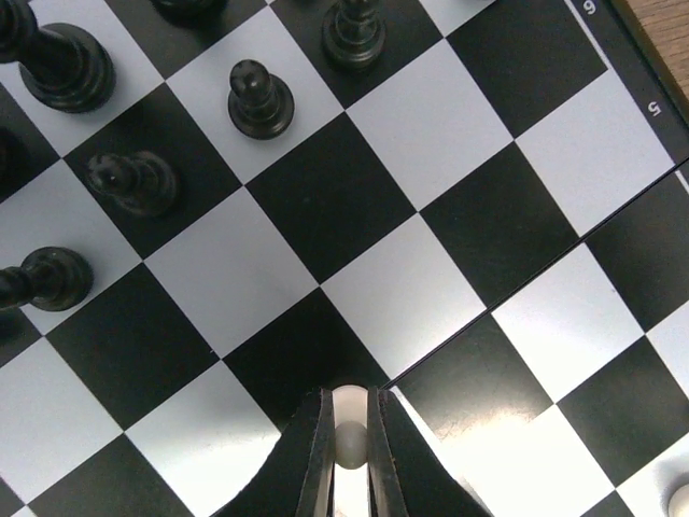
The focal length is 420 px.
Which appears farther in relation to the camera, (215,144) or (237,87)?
(215,144)

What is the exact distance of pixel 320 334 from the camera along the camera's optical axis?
10.9 centimetres

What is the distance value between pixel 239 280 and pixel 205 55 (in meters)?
0.06

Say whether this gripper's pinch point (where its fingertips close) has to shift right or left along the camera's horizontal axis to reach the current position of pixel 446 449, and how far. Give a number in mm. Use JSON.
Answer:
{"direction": "right", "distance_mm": 26}

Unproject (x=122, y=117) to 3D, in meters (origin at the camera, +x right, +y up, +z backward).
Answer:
(-0.056, 0.035, -0.102)

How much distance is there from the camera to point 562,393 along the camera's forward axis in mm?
115

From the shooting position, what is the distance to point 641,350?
0.12 metres

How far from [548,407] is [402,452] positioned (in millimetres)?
70

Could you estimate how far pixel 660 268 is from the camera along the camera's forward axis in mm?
114

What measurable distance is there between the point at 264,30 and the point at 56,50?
45mm

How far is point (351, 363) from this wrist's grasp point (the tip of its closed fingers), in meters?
0.02

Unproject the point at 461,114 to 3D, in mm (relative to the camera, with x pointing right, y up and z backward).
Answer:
(29, 38, -108)

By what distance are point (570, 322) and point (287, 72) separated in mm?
99

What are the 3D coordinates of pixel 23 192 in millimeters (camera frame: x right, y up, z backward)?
(-80, 17, -102)

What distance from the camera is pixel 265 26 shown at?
10.3cm

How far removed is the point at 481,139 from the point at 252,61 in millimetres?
60

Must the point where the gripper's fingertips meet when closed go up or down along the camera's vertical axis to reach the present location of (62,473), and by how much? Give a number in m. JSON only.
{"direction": "down", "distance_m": 0.020}

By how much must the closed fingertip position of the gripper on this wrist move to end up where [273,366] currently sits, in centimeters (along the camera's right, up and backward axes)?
(-2.0, 0.8, -1.4)

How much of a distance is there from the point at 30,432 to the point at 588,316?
150mm

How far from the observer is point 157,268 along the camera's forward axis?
0.11m

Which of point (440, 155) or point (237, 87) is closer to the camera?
point (237, 87)

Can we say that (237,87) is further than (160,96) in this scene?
No

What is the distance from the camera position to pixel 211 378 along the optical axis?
0.11m

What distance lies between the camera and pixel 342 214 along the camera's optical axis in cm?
10.8

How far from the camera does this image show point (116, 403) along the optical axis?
4.24 inches
